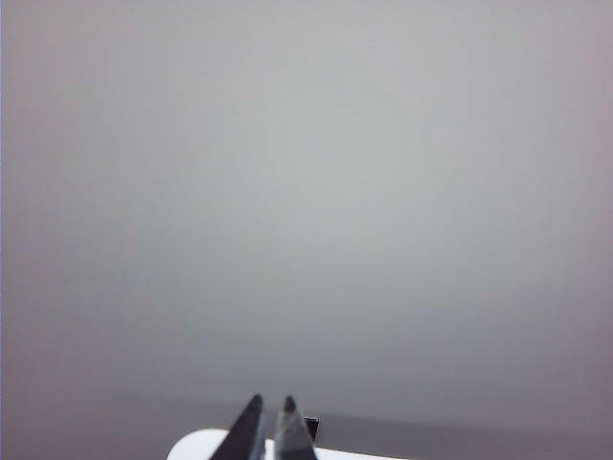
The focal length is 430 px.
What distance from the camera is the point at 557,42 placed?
67.2 centimetres

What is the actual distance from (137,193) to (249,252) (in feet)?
0.707

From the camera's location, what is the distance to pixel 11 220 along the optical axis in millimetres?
761

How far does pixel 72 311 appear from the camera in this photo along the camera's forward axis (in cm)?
81.1

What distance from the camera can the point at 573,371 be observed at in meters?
0.882

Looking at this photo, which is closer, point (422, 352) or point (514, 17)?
point (514, 17)

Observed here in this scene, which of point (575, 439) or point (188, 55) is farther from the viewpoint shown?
point (575, 439)

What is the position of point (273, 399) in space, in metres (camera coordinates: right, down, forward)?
(-0.083, 0.340, 0.882)

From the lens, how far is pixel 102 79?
2.280ft

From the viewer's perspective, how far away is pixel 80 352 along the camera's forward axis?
838 millimetres

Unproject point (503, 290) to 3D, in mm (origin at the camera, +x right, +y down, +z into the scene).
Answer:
(349, 111, 808)

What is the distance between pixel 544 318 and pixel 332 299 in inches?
16.07

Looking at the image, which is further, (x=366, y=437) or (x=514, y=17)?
(x=366, y=437)

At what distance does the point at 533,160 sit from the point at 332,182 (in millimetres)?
335

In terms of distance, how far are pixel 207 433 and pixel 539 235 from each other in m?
0.627

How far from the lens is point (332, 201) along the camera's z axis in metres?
0.741

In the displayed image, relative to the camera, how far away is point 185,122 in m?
0.713

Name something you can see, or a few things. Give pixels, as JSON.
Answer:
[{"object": "table", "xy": [195, 446]}]
